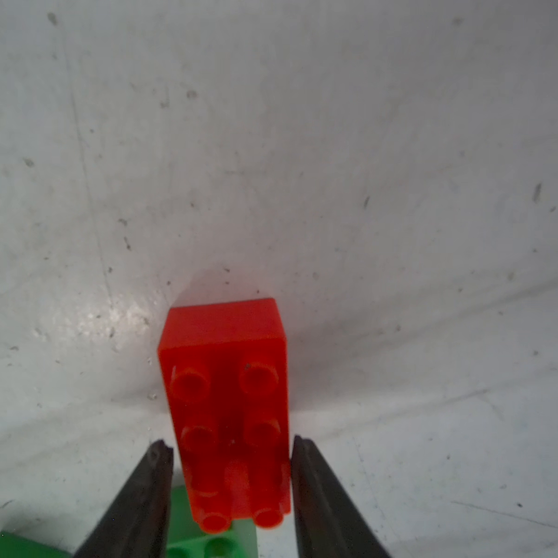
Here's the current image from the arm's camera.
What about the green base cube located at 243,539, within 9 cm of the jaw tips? Yes
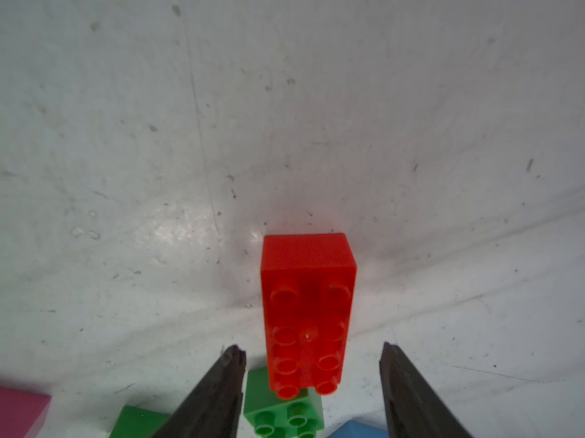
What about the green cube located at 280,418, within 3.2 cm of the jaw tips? No
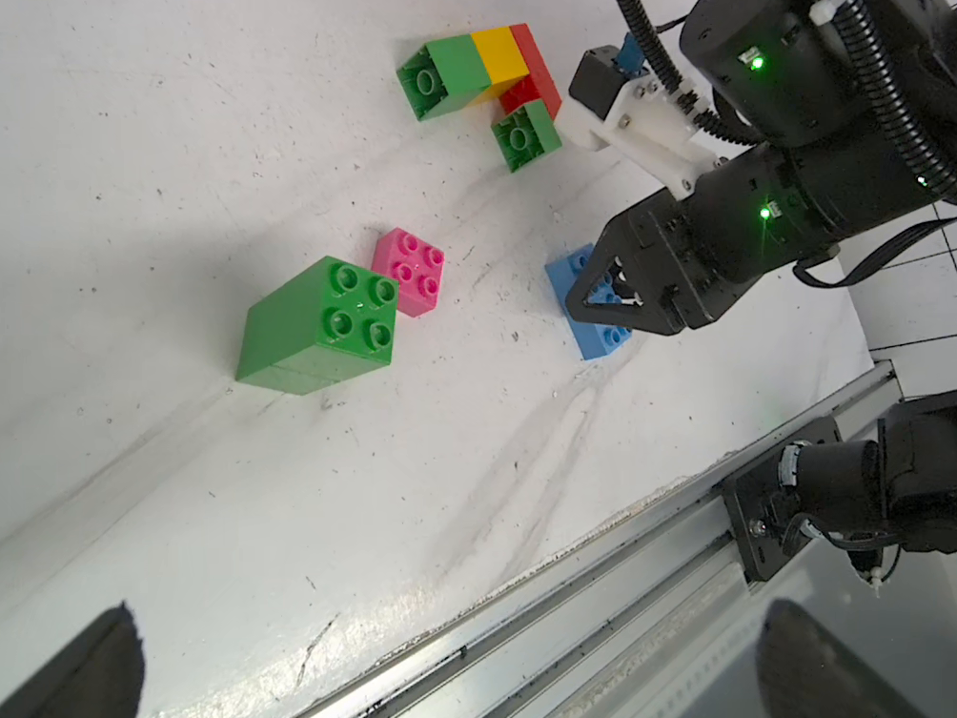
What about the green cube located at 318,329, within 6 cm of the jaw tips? No
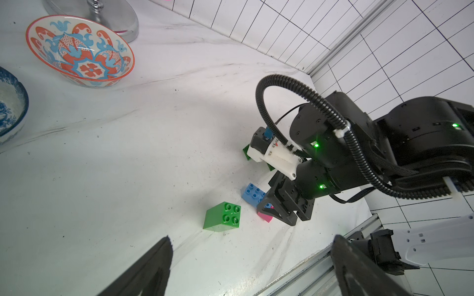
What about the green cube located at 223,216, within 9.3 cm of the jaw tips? No
